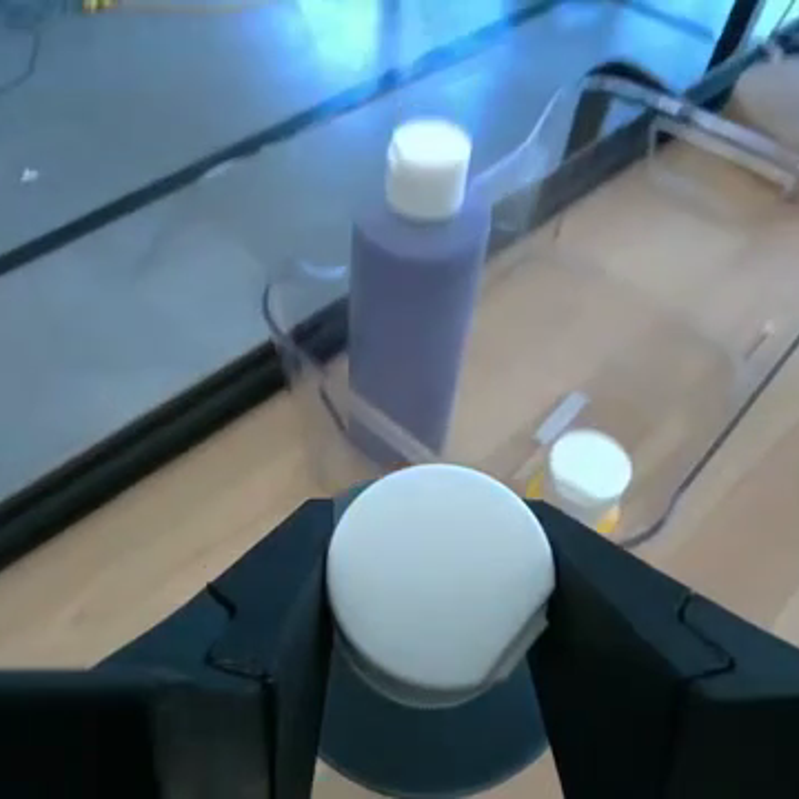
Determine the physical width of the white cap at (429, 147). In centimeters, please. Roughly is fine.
3

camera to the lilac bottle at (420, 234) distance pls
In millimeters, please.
248

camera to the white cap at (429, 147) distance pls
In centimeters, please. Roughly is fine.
24

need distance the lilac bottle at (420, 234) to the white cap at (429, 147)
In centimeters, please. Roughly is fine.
3

